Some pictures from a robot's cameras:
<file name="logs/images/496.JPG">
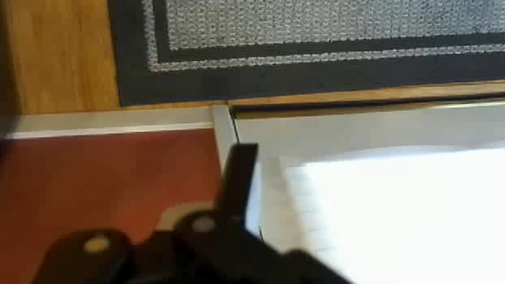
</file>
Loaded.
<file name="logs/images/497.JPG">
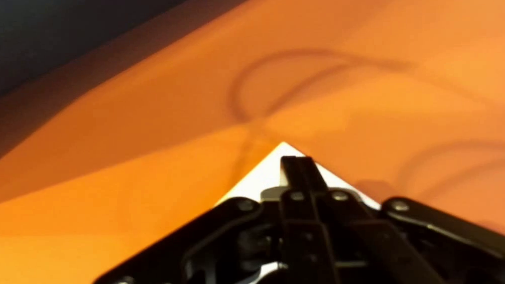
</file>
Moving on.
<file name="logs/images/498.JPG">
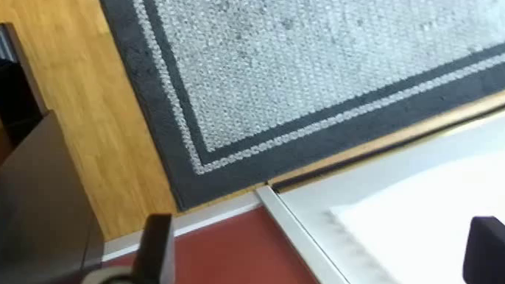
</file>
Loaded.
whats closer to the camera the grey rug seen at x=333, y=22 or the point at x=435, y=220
point at x=435, y=220

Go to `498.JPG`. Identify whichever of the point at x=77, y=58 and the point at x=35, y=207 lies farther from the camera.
point at x=77, y=58

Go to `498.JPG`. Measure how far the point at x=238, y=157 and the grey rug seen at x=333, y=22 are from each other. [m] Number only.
0.43

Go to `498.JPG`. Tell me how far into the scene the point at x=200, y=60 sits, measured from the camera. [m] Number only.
1.40

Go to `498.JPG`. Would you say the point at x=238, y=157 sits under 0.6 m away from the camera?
no

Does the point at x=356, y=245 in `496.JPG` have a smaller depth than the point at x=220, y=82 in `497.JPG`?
no

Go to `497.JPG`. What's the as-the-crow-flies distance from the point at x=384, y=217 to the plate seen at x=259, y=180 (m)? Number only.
0.11

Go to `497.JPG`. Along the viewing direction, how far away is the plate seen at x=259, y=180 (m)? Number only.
0.23

